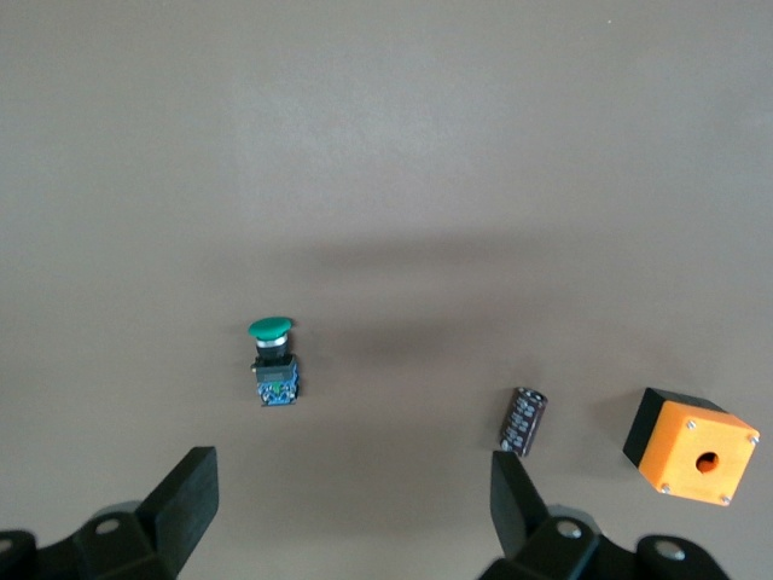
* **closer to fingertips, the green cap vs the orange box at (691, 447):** the green cap
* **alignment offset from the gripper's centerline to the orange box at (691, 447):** right 11.2 inches, down 4.3 inches
